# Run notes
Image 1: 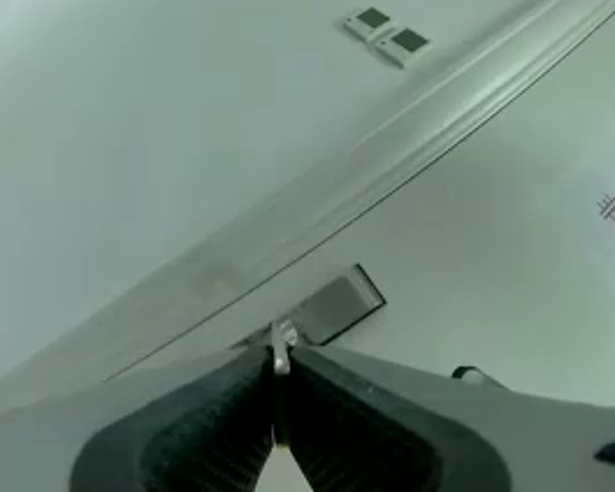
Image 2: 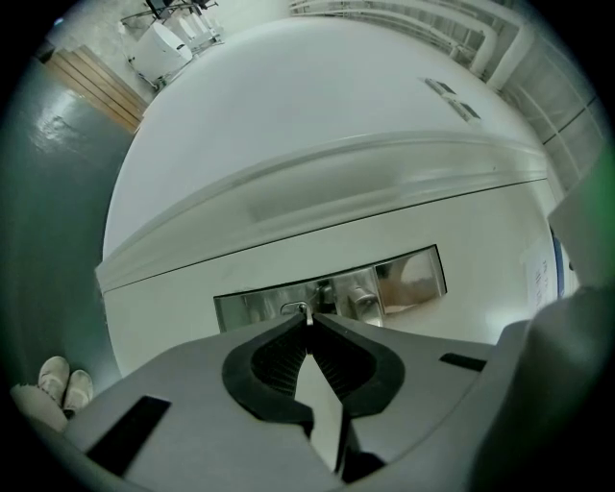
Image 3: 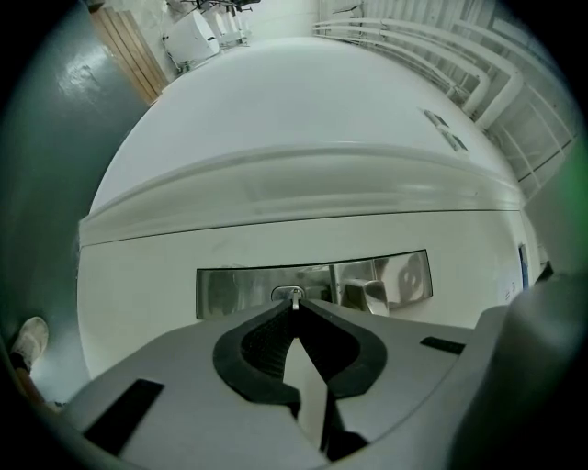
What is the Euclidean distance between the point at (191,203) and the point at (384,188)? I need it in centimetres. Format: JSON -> {"result_cm": 29.5}
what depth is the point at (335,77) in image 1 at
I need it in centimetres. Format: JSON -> {"result_cm": 64.1}
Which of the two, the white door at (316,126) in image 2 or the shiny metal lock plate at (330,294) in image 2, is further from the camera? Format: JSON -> {"result": "white door"}
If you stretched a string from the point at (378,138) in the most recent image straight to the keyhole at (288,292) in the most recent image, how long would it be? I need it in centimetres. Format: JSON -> {"result_cm": 28.3}
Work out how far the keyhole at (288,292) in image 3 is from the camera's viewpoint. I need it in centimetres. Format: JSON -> {"result_cm": 15.0}
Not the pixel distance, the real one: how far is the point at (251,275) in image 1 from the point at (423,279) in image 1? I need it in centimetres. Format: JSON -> {"result_cm": 25.9}
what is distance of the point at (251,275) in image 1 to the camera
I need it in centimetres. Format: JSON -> {"result_cm": 55.7}
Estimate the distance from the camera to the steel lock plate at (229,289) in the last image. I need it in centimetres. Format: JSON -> {"result_cm": 15.8}
